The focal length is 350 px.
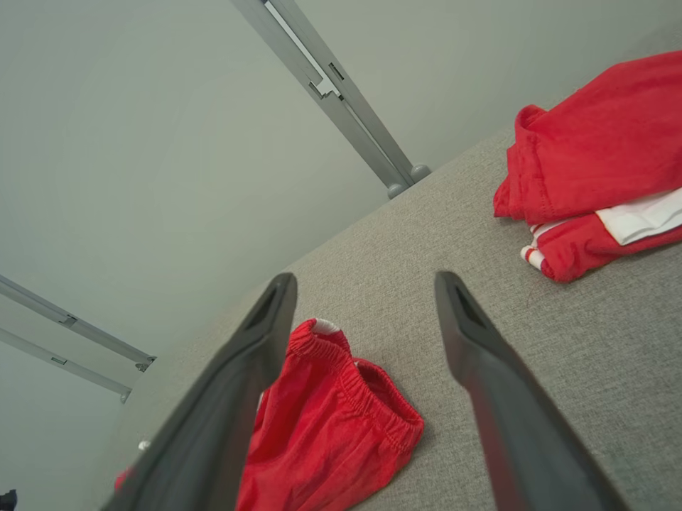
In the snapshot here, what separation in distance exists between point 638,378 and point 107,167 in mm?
834

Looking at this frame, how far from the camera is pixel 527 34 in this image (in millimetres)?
519

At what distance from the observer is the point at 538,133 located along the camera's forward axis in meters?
0.258

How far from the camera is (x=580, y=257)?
0.197m

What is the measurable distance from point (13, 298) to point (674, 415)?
1212 millimetres

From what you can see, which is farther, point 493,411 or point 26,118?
point 26,118

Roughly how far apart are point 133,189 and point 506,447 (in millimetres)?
815

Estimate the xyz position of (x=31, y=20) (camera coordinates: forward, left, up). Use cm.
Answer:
(53.5, 49.3, 37.4)

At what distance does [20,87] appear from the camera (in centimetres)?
59.5

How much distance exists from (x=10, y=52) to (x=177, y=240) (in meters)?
0.425

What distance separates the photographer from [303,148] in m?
0.669

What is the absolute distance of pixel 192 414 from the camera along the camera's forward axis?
0.066 m

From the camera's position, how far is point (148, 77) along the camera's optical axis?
592mm

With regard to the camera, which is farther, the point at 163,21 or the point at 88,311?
the point at 88,311

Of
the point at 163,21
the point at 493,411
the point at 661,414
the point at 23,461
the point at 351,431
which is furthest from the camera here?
the point at 23,461

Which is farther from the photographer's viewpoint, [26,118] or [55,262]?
[55,262]

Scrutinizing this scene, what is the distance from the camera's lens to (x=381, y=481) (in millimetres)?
199

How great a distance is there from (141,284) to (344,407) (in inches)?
32.45

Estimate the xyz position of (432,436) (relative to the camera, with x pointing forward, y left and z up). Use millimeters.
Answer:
(205, -54, -108)

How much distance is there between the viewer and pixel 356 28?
0.543 m

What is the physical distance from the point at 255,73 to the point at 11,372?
871 millimetres

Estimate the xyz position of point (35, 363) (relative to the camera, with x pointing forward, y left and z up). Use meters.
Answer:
(0.843, 0.743, -0.262)

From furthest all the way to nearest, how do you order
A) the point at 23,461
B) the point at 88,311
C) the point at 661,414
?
1. the point at 88,311
2. the point at 23,461
3. the point at 661,414
